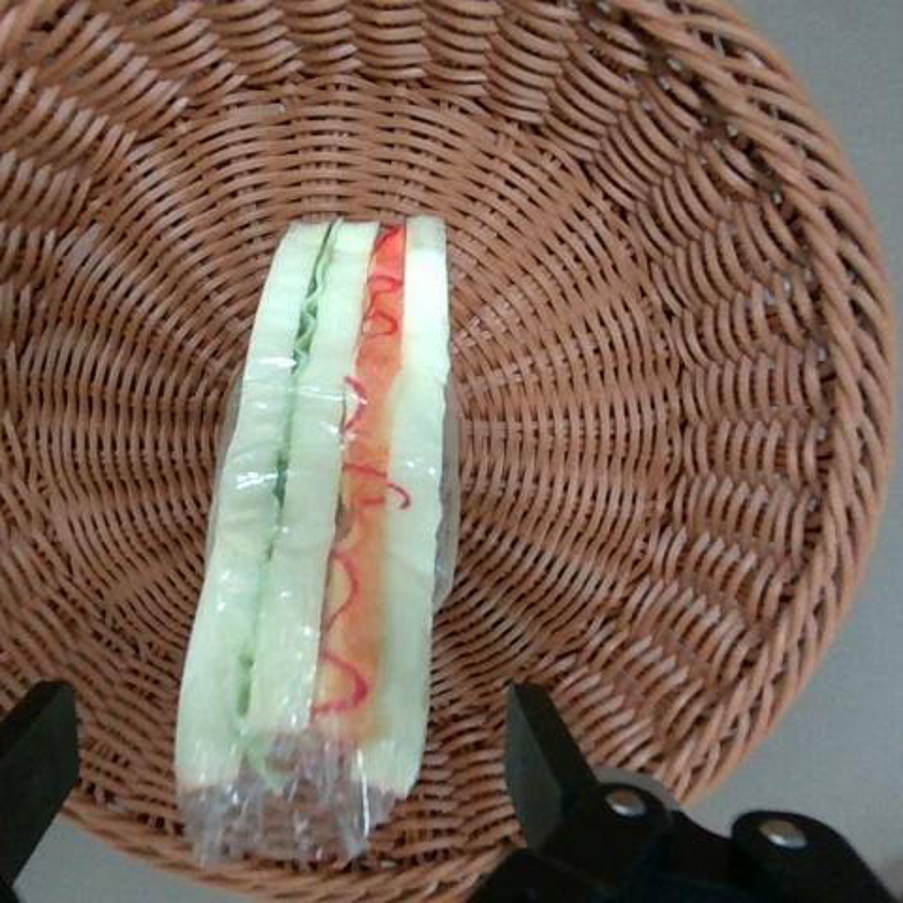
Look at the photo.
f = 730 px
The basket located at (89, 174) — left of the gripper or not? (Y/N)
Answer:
Y
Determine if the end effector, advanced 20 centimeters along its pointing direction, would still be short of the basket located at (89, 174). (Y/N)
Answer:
N
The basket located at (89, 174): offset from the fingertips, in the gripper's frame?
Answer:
left: 6.8 centimeters, up: 12.9 centimeters and forward: 8.2 centimeters
